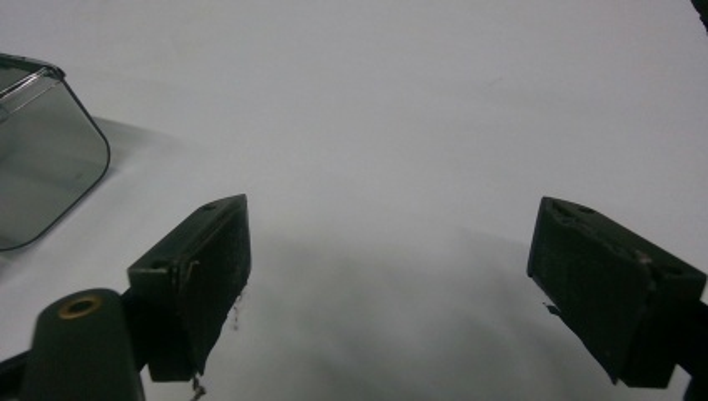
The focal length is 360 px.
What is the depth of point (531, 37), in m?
0.229
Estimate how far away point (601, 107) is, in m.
0.183
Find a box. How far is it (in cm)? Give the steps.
Pixel: (39, 157)
Edge pixels: (55, 65), (55, 223)
Span in pixels = 223 - 65 = 158 px
Actual span ≈ 6.3 cm
Depth = focal length * actual span / span in pixels = 360 * 6.3 / 158 = 14.4 cm
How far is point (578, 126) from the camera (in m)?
0.175
